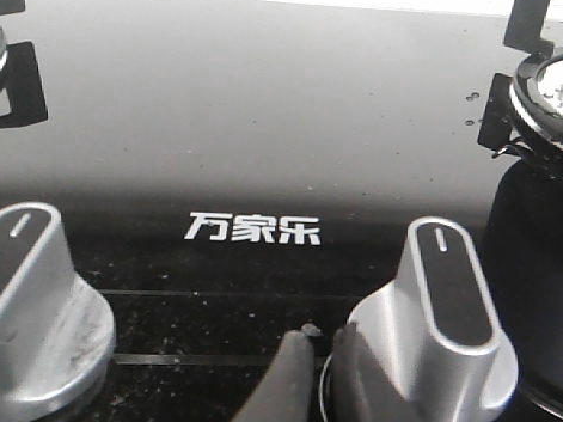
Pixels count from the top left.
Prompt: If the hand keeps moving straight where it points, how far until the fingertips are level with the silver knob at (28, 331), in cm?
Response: About 1.0 centimetres.

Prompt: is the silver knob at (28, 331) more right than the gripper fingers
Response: No.

